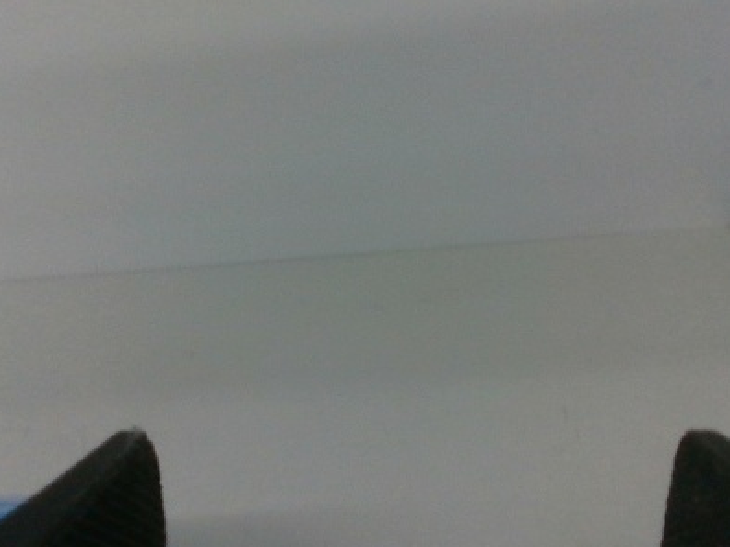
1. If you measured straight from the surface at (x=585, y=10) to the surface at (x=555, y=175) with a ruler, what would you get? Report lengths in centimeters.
11.9 cm
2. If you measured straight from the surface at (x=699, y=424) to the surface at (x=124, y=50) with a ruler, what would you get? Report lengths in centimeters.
44.6 cm
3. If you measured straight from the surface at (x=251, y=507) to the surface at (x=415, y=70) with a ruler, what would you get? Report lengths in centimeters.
33.3 cm
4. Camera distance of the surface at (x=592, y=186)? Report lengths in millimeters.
627 mm
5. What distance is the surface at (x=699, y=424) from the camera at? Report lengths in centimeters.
42.8 cm
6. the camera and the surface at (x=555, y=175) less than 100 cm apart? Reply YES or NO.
YES
